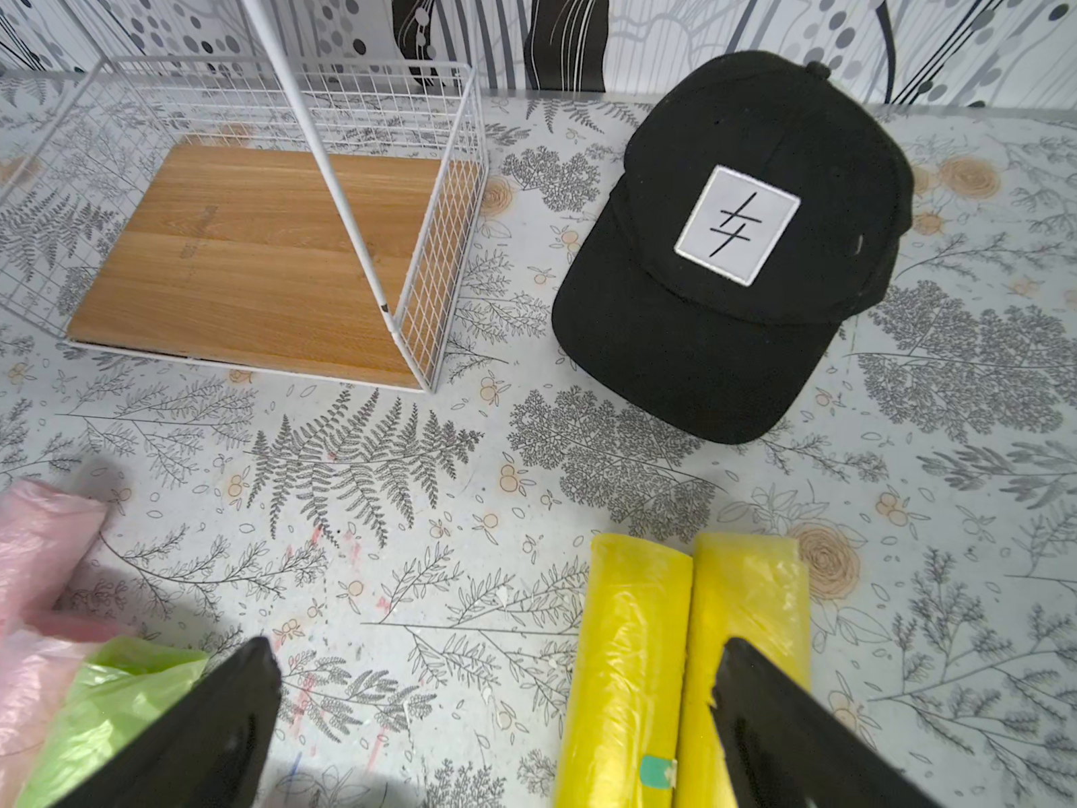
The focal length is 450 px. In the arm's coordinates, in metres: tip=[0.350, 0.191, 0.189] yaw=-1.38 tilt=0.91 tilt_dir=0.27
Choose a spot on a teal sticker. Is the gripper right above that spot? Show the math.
Teal sticker: pixel (657, 769)
Going straight down, the gripper lands at: (530, 646)
Gap right in the image: about 0.054 m
Gap up in the image: about -0.042 m
Image right, in the arm's axes = (cos(yaw), sin(yaw)) = (cos(-1.38), sin(-1.38)) = (0.190, -0.982)
Image up, in the arm's axes = (-sin(yaw), cos(yaw)) = (0.982, 0.190)
Move = gap right * image right + gap up * image up = 0.054 * (0.190, -0.982) + (-0.042) * (0.982, 0.190) = (-0.031, -0.061) m
New position = tip + move = (0.350, 0.191) + (-0.031, -0.061) = (0.319, 0.130) m
Distance to move = sqrt((-0.031)^2 + (-0.061)^2) = 0.068 m
Lined up (within 0.02 m)? 0.068 >= 0.02, so no
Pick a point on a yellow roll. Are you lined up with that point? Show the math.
Yellow roll: pixel (625, 694)
Going straight down, the gripper lands at: (530, 646)
Gap right in the image: about 0.044 m
Gap up in the image: about -0.017 m
Image right, in the arm's axes = (cos(yaw), sin(yaw)) = (cos(-1.38), sin(-1.38)) = (0.190, -0.982)
Image up, in the arm's axes = (-sin(yaw), cos(yaw)) = (0.982, 0.190)
Move = gap right * image right + gap up * image up = 0.044 * (0.190, -0.982) + (-0.017) * (0.982, 0.190) = (-0.008, -0.046) m
New position = tip + move = (0.350, 0.191) + (-0.008, -0.046) = (0.342, 0.145) m
Distance to move = sqrt((-0.008)^2 + (-0.046)^2) = 0.047 m
Lined up (within 0.02 m)? 0.047 >= 0.02, so no
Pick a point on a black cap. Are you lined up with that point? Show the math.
Black cap: pixel (706, 346)
Going straight down, the gripper lands at: (530, 646)
Gap right in the image: about 0.113 m
Gap up in the image: about 0.154 m
Image right, in the arm's axes = (cos(yaw), sin(yaw)) = (cos(-1.38), sin(-1.38)) = (0.190, -0.982)
Image up, in the arm's axes = (-sin(yaw), cos(yaw)) = (0.982, 0.190)
Move = gap right * image right + gap up * image up = 0.113 * (0.190, -0.982) + 0.154 * (0.982, 0.190) = (0.173, -0.082) m
New position = tip + move = (0.350, 0.191) + (0.173, -0.082) = (0.523, 0.109) m
Distance to move = sqrt(0.173^2 + (-0.082)^2) = 0.191 m
Lined up (within 0.02 m)? 0.191 >= 0.02, so no
